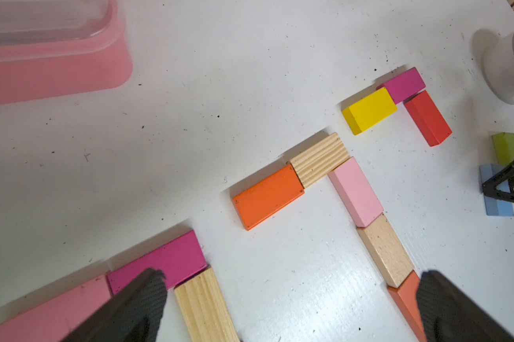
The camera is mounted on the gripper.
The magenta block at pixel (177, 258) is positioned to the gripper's left.
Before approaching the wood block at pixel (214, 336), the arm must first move 2 inches to the left and 5 inches down.
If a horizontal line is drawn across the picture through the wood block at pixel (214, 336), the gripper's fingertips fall above it.
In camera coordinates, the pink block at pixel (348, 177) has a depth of 10 inches.
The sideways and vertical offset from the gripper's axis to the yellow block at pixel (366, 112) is 3 inches to the right and 1 inch down.
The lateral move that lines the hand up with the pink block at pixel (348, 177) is 2 inches to the right.
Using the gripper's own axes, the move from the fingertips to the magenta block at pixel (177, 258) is 3 inches to the left, 3 inches down and 3 inches forward.
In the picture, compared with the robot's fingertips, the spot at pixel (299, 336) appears lower.
